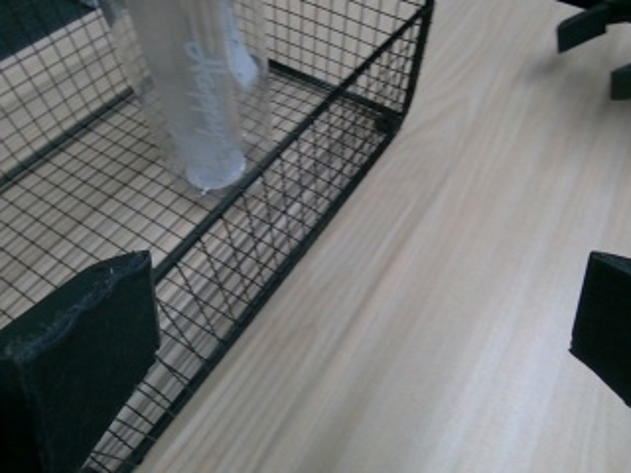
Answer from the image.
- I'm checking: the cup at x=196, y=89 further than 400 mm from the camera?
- No.
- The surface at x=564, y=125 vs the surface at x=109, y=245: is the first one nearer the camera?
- No.
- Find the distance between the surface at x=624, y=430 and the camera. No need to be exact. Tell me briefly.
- Somewhere near 218 mm.
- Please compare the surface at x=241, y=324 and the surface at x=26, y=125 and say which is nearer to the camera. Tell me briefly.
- The nearer one is the surface at x=241, y=324.
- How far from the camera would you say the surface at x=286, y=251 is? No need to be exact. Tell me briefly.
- About 279 mm from the camera.
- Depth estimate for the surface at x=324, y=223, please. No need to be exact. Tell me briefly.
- That's 287 mm.
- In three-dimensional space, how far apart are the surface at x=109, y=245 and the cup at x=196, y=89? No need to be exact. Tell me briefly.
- Roughly 131 mm in a straight line.
